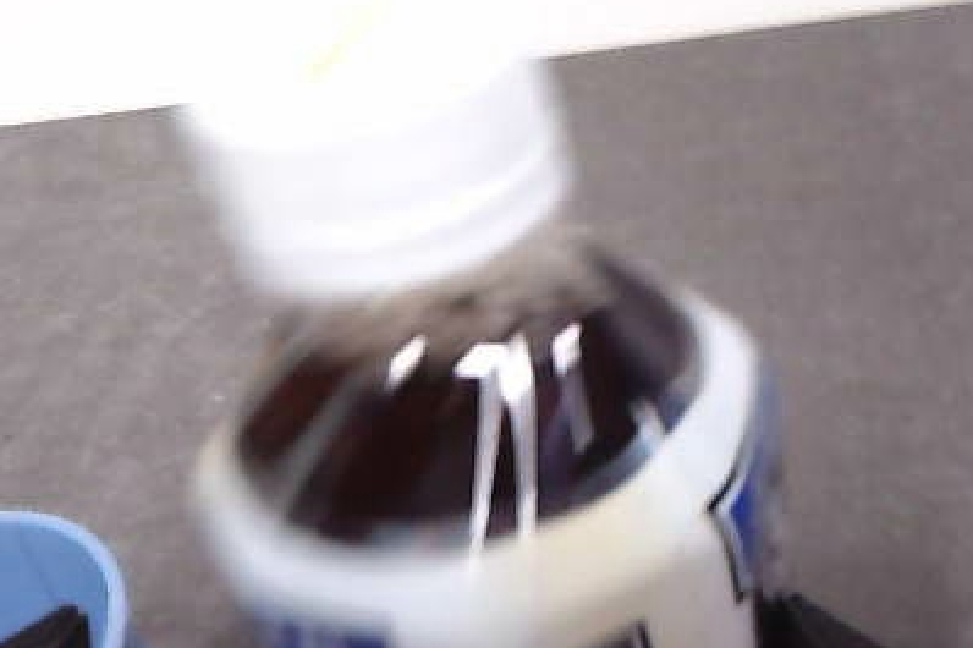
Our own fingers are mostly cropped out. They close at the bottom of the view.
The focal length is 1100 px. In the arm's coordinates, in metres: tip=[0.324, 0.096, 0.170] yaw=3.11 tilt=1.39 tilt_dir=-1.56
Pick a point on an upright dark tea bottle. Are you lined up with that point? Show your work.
Upright dark tea bottle: pixel (485, 526)
Spot straight below the gripper: (438, 637)
Gap right in the image ≈ 0.011 m
Gap up in the image ≈ -0.016 m, after correcting for the viewing angle (in raw pixels, the point is above the landing spot)
Image right, in the arm's axes = (cos(yaw), sin(yaw)) = (cos(3.11), sin(3.11)) = (-1.000, 0.032)
Image up, in the arm's axes = (-sin(yaw), cos(yaw)) = (-0.032, -1.000)
Move = gap right · image right + gap up · image up = 0.011 · (-1.000, 0.032) + (-0.016) · (-0.032, -1.000) = (-0.010, 0.016) m
New position = tip + move = (0.324, 0.096) + (-0.010, 0.016) = (0.314, 0.112) m
Distance to move = √((-0.010)² + 0.016²) = 0.019 m
Lined up (within 0.02 m)? 0.019 < 0.02, so yes
